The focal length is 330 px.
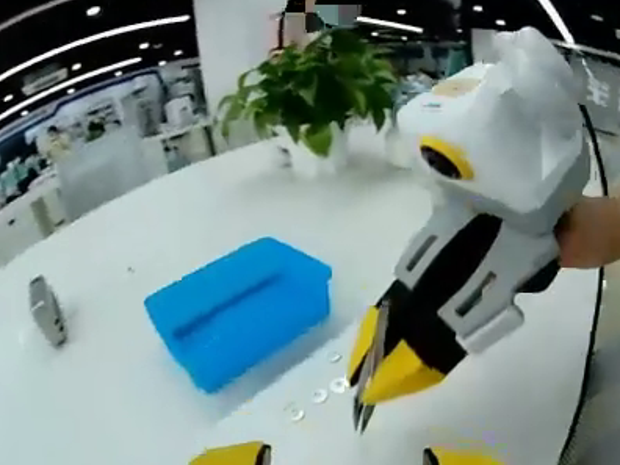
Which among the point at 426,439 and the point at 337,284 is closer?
the point at 426,439

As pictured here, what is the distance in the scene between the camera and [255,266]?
0.390m

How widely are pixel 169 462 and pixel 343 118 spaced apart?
0.641 meters

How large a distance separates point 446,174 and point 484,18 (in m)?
6.155

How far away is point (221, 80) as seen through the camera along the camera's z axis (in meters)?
3.096

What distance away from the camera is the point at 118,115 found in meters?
4.031

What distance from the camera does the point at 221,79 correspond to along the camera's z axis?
10.143ft

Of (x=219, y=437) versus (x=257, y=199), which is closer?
(x=219, y=437)

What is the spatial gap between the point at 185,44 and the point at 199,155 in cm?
193.4

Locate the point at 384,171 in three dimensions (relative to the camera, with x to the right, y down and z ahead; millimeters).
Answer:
(169, -145, 747)

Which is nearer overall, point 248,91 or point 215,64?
point 248,91

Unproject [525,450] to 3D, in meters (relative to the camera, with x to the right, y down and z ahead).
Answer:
(0.157, 0.156, 0.164)

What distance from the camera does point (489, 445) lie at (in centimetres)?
17.8

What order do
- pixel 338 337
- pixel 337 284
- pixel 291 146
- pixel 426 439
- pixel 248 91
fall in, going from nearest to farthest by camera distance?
pixel 426 439
pixel 338 337
pixel 337 284
pixel 248 91
pixel 291 146

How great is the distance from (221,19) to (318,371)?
3500 millimetres

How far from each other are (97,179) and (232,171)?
931 mm

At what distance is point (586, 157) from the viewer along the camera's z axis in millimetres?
104

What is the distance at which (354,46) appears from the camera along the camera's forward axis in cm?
61.6

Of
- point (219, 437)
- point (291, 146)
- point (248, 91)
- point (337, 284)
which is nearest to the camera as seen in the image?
point (219, 437)

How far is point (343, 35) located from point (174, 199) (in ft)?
1.762

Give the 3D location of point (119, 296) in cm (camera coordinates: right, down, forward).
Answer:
(-28.5, 8.3, 42.6)

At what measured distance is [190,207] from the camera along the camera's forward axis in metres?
0.695

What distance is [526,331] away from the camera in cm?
26.9
